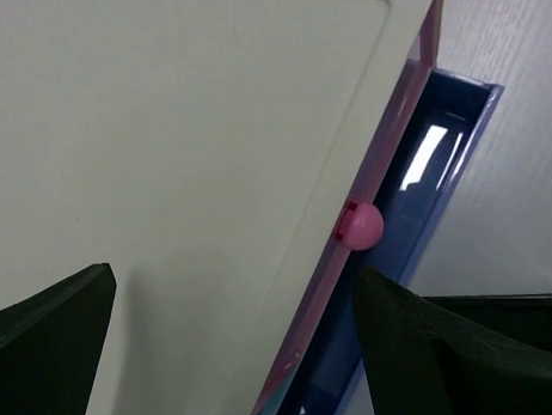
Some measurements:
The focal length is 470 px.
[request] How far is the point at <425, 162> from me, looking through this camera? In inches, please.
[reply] 10.6 in
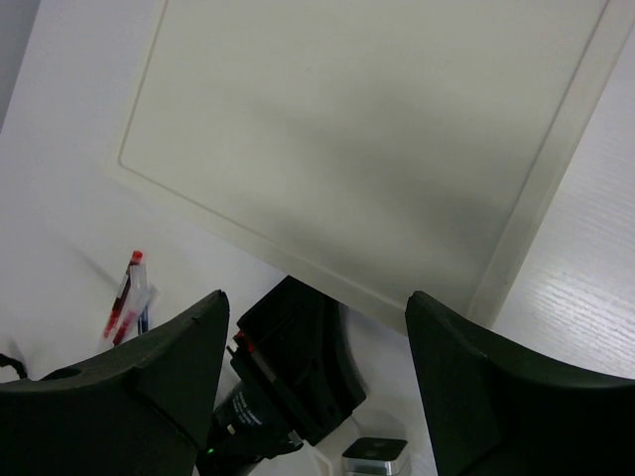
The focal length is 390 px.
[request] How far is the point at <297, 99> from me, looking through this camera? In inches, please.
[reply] 7.1 in
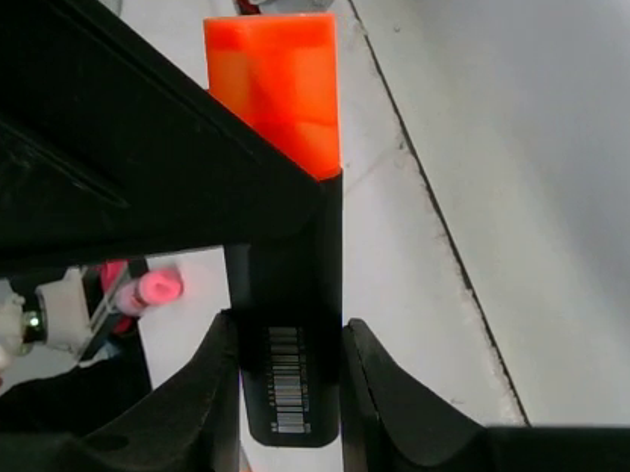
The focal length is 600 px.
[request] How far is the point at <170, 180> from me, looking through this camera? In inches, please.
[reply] 4.1 in
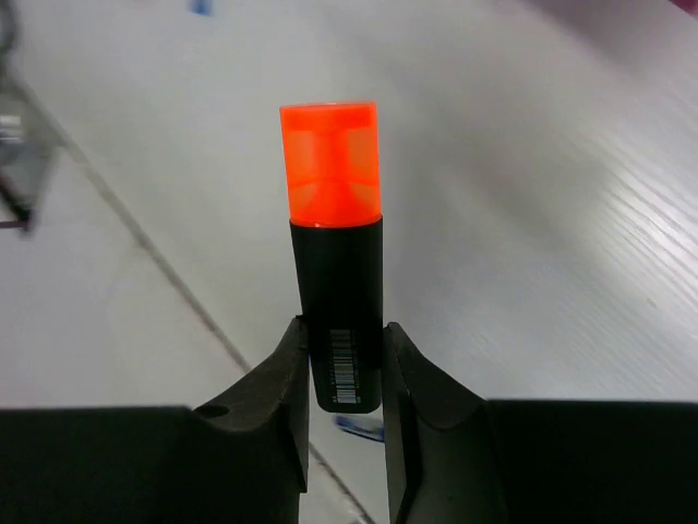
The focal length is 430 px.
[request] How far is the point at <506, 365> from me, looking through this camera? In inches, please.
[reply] 9.7 in
